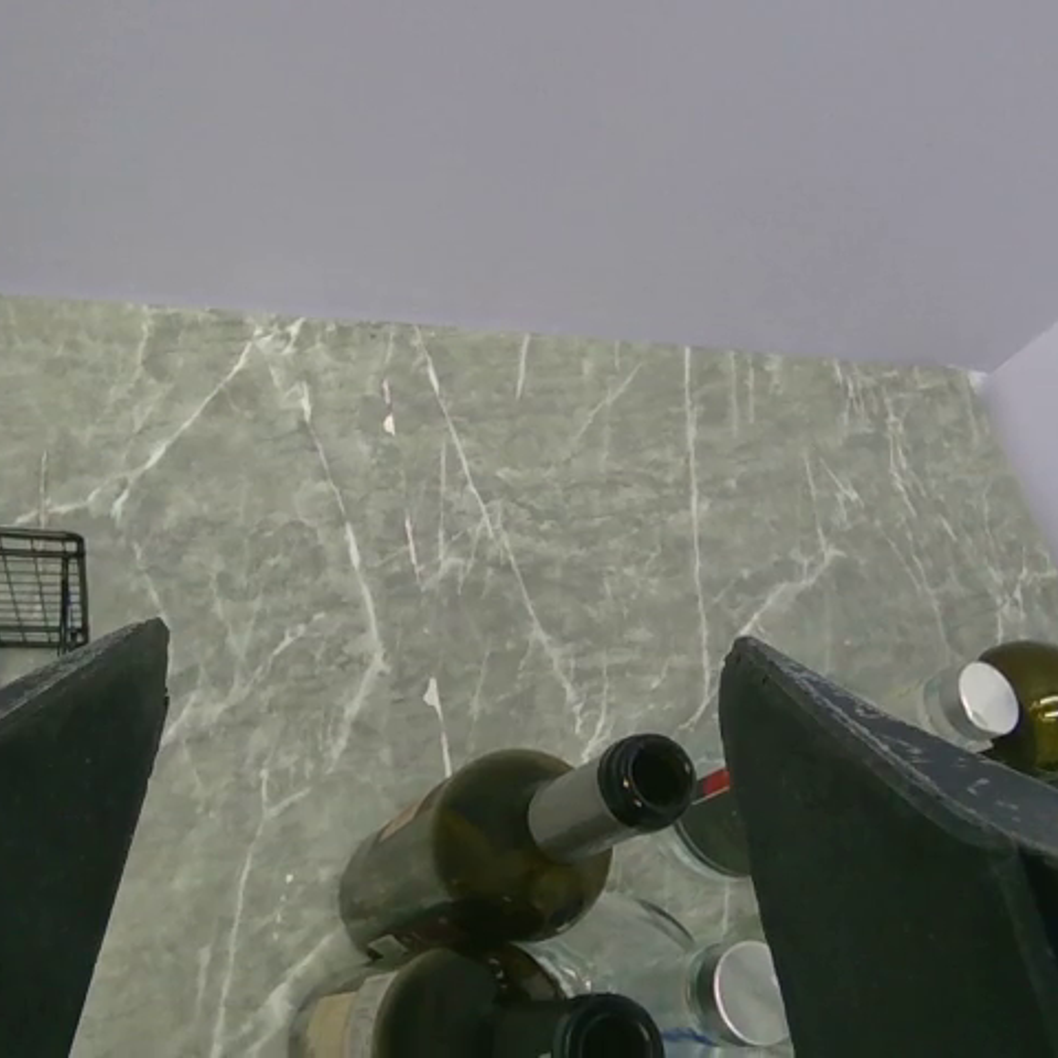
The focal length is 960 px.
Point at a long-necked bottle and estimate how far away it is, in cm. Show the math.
Position in the image: (479, 871)
Edges: (506, 753), (528, 937)
Apparent size = √((528 - 506)² + (937 - 753)²) = 185 px
Physical size ≈ 6.9 cm
Distance from the camera = focal length · physical size / apparent size = 960 · 6.9 / 185 = 35.8 cm
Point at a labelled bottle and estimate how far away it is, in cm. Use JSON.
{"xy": [422, 1003], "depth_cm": 31.1}
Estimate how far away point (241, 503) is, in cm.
60.3
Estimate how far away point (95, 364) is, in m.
0.611
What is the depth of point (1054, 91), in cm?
61.8
